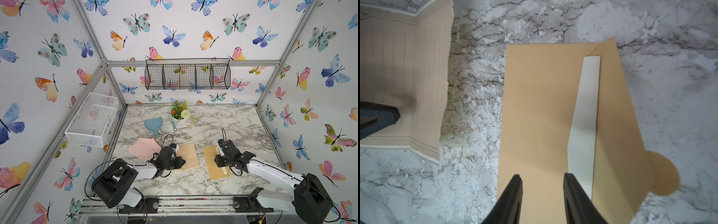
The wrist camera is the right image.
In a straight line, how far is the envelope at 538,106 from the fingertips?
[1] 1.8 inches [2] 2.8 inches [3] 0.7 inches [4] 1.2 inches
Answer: 2
